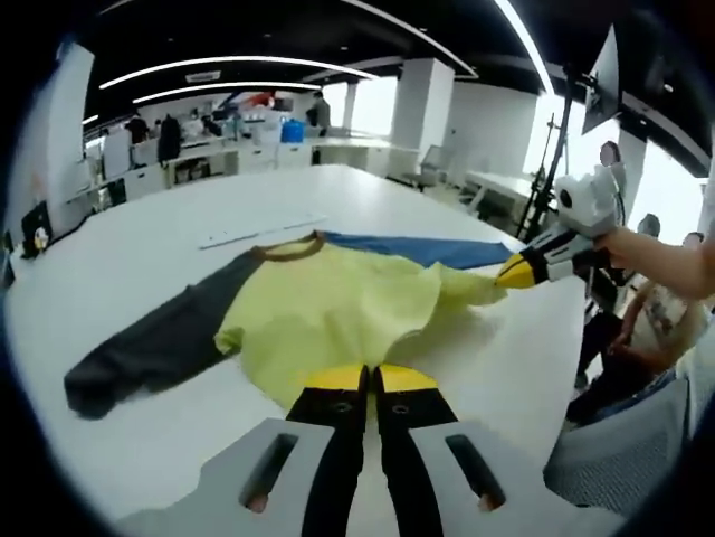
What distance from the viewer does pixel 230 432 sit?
144 millimetres

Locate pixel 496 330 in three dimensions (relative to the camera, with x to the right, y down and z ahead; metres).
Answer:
(0.183, 0.093, 0.293)

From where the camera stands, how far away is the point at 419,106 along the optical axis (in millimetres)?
3394

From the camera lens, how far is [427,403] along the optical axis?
7.6 cm

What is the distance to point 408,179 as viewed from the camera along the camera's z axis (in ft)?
10.34

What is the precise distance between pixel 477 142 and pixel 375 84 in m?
2.80

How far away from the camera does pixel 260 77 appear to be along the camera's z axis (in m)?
4.32

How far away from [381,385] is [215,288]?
11.54 inches

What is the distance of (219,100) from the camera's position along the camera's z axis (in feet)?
13.14

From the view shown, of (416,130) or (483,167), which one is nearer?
(483,167)

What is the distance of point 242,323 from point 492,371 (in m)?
0.30

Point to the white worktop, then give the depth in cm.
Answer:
[168, 225], 42.6 cm

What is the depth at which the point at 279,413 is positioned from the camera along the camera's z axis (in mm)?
173

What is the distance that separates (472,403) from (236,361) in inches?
9.86

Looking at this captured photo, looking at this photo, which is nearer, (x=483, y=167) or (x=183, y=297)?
(x=183, y=297)

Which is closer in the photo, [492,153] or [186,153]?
[186,153]

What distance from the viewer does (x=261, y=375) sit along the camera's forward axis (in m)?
0.19

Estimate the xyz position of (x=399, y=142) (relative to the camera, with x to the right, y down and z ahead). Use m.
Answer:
(0.575, -2.240, 3.921)
